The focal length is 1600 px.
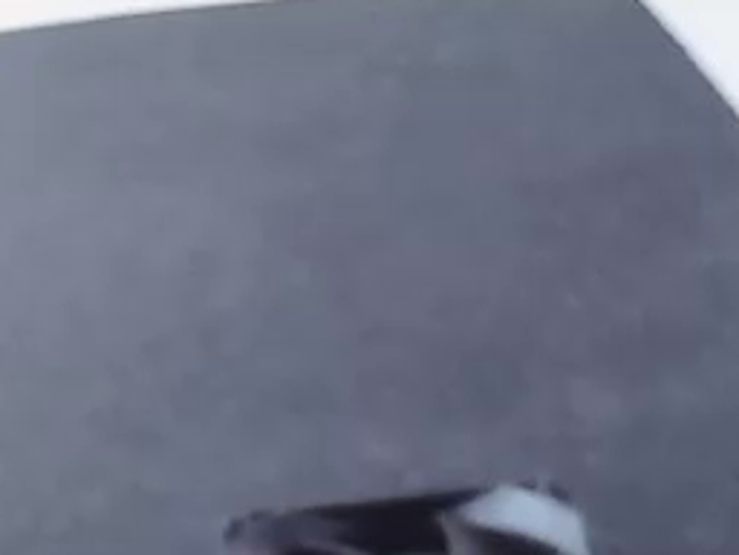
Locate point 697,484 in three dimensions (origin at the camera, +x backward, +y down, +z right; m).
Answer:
(-0.469, 0.061, 0.099)

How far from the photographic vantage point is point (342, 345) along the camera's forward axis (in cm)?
56.1

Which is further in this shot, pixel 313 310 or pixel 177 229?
pixel 177 229

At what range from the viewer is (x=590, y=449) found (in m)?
0.490

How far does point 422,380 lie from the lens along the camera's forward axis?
0.535 m

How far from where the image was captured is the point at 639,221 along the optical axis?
2.112 ft

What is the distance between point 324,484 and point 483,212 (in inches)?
8.08

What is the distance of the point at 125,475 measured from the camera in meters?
0.492

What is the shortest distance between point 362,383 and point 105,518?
4.20 inches

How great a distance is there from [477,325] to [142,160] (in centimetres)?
22.8

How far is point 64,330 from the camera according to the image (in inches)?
22.90

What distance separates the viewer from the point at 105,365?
0.558 meters

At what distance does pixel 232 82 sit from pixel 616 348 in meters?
0.342

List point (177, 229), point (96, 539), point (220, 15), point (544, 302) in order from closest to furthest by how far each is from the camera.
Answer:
point (96, 539), point (544, 302), point (177, 229), point (220, 15)

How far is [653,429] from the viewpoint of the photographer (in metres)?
0.499

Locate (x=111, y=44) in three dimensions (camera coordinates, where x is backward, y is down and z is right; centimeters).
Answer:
(-90.6, -13.7, -14.8)

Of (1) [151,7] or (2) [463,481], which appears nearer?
(2) [463,481]

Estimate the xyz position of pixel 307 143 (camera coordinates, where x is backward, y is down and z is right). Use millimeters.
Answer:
(-737, -62, -28)

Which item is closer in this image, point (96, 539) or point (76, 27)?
point (96, 539)

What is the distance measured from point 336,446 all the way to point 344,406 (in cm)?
2.5

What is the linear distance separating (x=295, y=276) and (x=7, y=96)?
0.295m

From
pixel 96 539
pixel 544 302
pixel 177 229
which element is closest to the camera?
pixel 96 539

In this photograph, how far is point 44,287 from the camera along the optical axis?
61.7 cm
